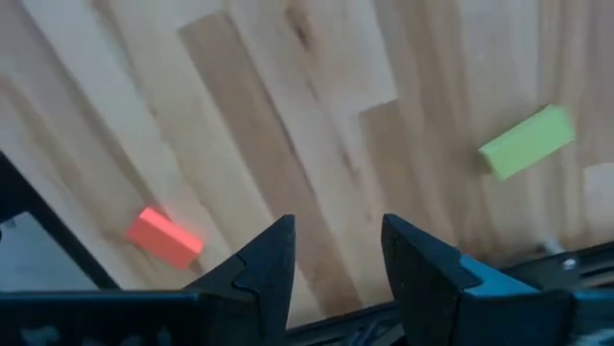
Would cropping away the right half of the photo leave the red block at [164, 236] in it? yes
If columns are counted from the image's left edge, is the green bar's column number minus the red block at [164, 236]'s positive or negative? positive
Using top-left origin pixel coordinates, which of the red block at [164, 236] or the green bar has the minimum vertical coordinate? the green bar
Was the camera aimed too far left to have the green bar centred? yes
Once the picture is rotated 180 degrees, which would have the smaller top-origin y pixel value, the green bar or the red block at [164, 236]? the red block
